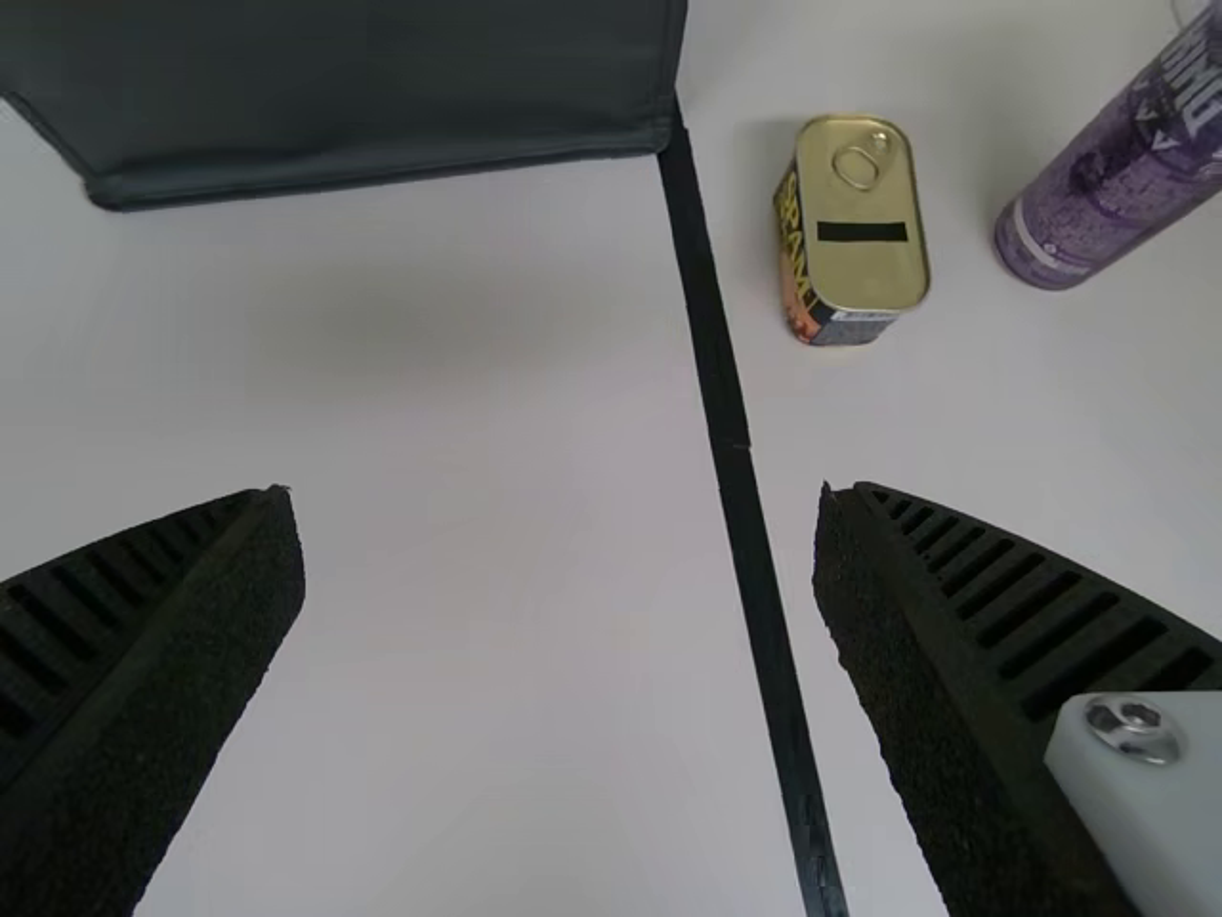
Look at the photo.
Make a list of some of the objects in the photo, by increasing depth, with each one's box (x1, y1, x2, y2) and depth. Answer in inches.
- purple cylindrical can: [995, 0, 1222, 288], 11.5 in
- black leather object: [0, 0, 685, 210], 12.8 in
- rectangular tin can: [773, 115, 930, 346], 13.3 in
- black tape strip: [817, 222, 909, 243], 13.4 in
- black tape strip: [659, 105, 848, 917], 14.5 in

